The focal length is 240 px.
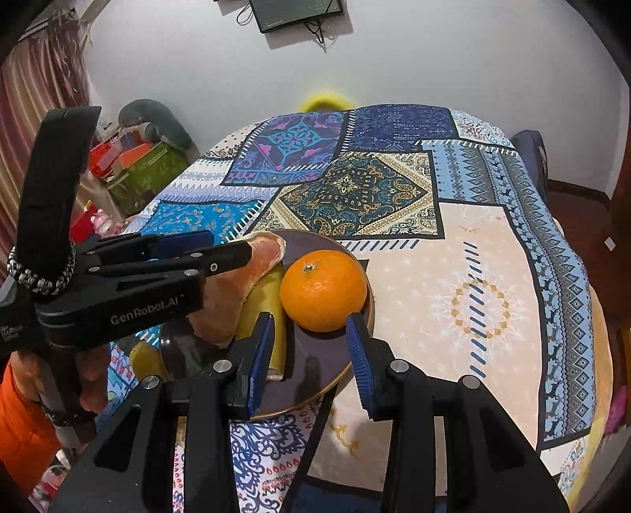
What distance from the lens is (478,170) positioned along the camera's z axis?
0.263 meters

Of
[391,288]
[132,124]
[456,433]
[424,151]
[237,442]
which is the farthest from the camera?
[132,124]

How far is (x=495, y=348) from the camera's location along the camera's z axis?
0.434 feet

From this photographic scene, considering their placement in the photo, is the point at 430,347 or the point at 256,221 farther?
the point at 256,221

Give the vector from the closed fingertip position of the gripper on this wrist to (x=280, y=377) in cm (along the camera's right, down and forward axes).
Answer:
(-2.1, 4.3, 2.6)

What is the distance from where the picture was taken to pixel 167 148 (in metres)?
1.258

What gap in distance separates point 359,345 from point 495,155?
1.248ft

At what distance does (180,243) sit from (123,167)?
137.8cm

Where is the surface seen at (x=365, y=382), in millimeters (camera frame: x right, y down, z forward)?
(20, 43, 77)

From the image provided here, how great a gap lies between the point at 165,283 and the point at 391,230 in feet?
0.707

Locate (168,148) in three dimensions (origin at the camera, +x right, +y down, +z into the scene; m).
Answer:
(-0.901, -0.728, 1.270)

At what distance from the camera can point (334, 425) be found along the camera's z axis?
138 mm

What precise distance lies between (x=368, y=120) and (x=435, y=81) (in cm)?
82.0

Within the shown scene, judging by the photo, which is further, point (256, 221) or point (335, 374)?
point (256, 221)

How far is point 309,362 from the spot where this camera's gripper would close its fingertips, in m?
0.050

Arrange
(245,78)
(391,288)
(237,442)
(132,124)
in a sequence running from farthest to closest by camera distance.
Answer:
(132,124) > (245,78) > (391,288) > (237,442)

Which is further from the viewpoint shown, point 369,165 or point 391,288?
point 369,165

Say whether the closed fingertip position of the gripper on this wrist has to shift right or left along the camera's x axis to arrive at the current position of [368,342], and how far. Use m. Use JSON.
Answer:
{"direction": "right", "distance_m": 0.023}

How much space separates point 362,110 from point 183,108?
4.266 ft

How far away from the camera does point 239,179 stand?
412mm

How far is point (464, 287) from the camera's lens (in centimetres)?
17.2

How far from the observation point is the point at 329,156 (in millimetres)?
390

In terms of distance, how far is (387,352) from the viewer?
0.088 meters

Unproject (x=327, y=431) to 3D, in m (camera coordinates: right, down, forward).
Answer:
(0.013, 0.115, 0.135)

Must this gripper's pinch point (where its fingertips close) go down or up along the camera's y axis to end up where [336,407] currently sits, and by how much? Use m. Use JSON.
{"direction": "down", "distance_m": 0.064}

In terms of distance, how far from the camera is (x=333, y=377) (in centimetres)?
14.3

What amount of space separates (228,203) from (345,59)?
3.261 ft
